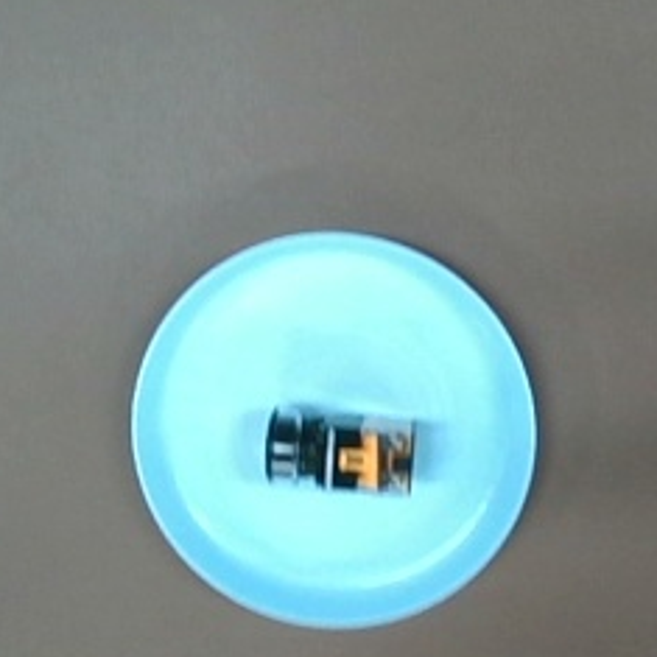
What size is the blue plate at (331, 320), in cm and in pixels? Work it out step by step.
True size: about 18.6 cm
Edges: (132, 430), (535, 430)
Apparent size = 535 - 132 = 403 px
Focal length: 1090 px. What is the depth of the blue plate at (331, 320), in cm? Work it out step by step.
Depth = focal length * true size / apparent size = 1090 * 18.6 / 403 = 50.3 cm
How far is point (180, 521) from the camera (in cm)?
51.4
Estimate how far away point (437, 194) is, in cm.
49.4
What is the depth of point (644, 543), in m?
0.541
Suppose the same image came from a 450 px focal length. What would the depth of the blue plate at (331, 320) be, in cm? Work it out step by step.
Depth = focal length * true size / apparent size = 450 * 18.6 / 403 = 20.8 cm
